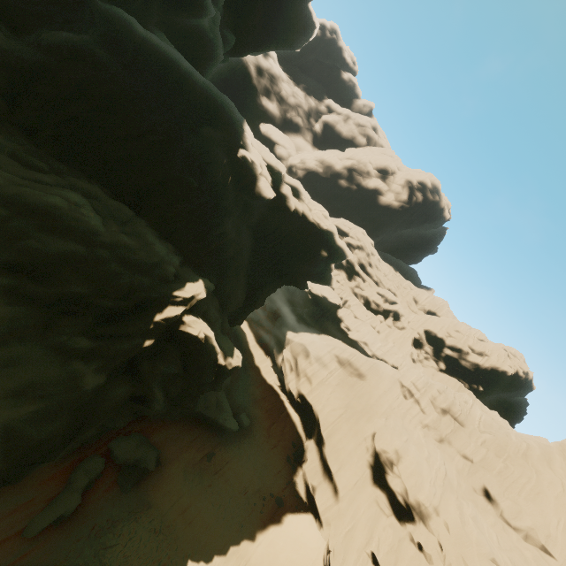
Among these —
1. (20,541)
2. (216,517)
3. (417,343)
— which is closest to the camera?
(20,541)

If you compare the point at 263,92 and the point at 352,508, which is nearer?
the point at 352,508

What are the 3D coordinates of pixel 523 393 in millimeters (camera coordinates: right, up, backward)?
(41971, -19246, -49469)

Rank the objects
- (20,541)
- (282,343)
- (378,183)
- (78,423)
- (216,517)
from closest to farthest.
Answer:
(78,423), (20,541), (216,517), (282,343), (378,183)

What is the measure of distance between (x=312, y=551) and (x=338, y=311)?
2860 centimetres

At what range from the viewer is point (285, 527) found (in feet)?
73.4

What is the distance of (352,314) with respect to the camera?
45.0 metres

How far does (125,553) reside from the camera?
15680 mm

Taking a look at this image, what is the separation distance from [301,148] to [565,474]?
79.7 m

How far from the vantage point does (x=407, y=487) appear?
75.4 feet

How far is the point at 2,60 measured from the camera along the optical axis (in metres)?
13.7

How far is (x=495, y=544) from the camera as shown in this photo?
1989 cm

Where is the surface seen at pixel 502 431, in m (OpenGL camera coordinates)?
(23.72, -15.99, -30.55)

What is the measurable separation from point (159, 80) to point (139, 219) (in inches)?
325

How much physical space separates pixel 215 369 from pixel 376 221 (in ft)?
211

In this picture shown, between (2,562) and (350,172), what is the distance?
76650mm

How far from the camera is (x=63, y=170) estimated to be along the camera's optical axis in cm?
1505

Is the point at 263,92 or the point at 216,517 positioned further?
the point at 263,92

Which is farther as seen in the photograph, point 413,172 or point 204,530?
point 413,172

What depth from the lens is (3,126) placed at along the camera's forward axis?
535 inches

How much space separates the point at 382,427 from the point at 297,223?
21103 millimetres

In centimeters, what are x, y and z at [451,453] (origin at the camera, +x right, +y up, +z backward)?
(1687, -1705, -2834)

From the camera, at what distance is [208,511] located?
20266 millimetres
